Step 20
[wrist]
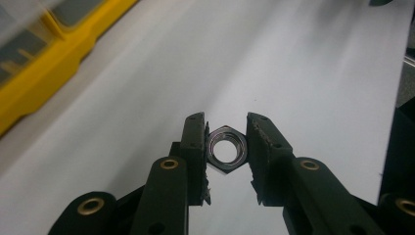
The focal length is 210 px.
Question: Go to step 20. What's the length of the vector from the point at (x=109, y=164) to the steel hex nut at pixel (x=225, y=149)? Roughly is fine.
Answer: 9 cm.

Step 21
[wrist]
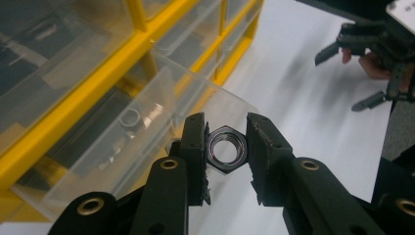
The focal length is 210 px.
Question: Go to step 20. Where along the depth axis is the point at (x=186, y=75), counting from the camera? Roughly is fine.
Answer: 20 cm.

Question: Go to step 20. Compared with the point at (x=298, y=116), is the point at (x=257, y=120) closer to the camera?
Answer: Yes.

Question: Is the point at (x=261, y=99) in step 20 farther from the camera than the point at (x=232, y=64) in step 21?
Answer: No.

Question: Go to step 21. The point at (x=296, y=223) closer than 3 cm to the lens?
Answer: No.

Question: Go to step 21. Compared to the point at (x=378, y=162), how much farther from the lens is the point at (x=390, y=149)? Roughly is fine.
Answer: 76 cm.

